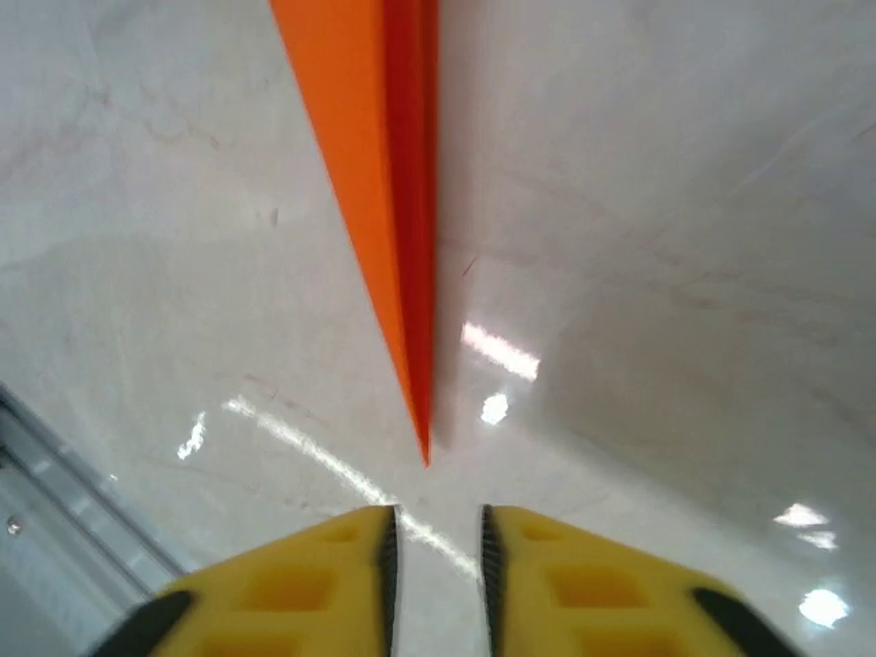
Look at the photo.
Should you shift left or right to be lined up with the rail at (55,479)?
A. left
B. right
A. left

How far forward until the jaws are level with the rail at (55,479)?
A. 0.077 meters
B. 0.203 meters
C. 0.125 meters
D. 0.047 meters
C. 0.125 meters

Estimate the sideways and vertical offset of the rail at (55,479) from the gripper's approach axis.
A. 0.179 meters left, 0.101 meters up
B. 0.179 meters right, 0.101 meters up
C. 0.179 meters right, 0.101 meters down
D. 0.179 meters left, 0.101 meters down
D. 0.179 meters left, 0.101 meters down

